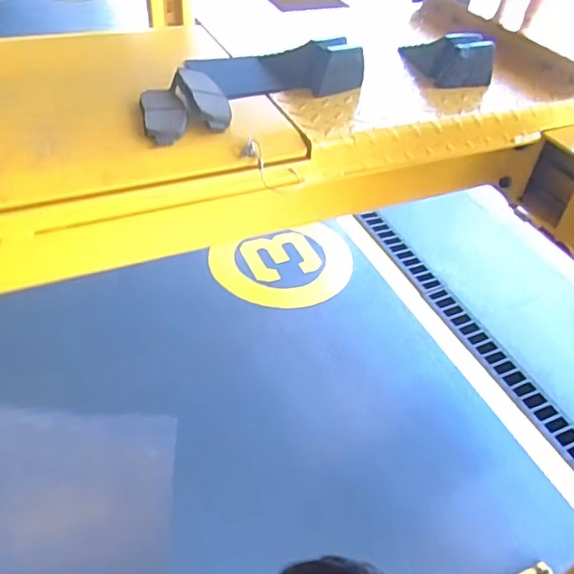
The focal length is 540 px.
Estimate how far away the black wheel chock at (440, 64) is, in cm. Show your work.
Opposite edges: (398, 52), (494, 52)
True span ≈ 16.1 cm
Span in pixels = 494 - 398 = 96 px
Distance = focal length · true span / span in pixels = 540 · 16.1 / 96 = 90.6 cm
